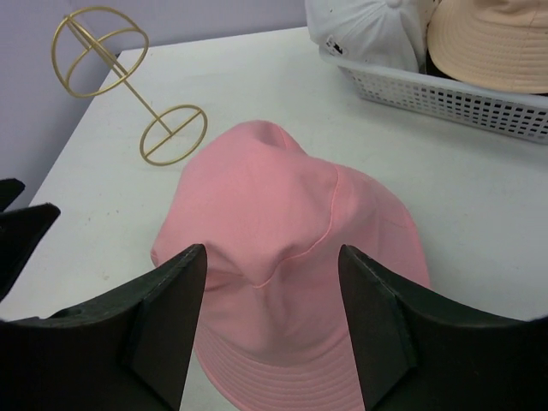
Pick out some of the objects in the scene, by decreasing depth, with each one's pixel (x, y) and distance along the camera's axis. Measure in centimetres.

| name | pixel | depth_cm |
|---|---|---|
| white baseball cap | [392, 33] | 38.6 |
| white plastic basket | [525, 116] | 37.4 |
| beige hat | [502, 45] | 33.6 |
| pink bucket hat | [272, 219] | 19.2 |

